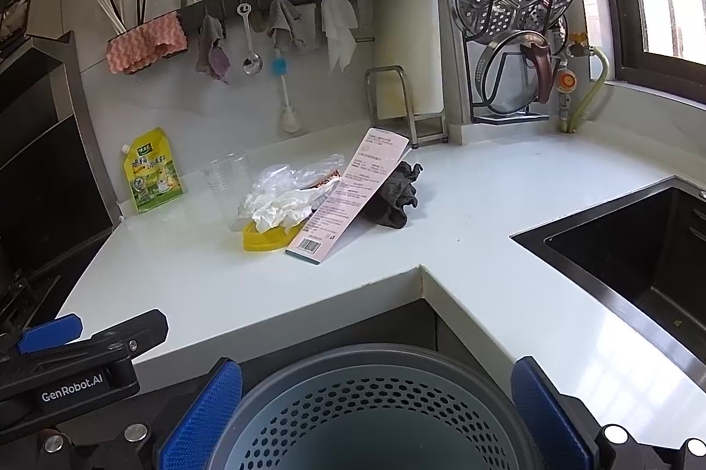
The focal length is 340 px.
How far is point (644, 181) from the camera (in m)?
0.391
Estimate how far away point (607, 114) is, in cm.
54.8
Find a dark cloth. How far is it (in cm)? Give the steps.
Position in the image: (385, 209)
Opposite edges: (383, 183), (411, 205)
Apparent span = √((411 - 383)² + (205 - 183)²) = 36 px
True span ≈ 3.9 cm
Distance = focal length × true span / apparent span = 340 × 3.9 / 36 = 36.8 cm
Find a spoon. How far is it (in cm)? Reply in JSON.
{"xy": [252, 64], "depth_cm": 57.9}
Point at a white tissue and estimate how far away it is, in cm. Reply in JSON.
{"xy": [340, 17], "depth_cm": 55.1}
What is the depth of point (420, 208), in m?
0.390
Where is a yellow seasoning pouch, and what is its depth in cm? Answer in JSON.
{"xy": [149, 165], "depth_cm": 61.3}
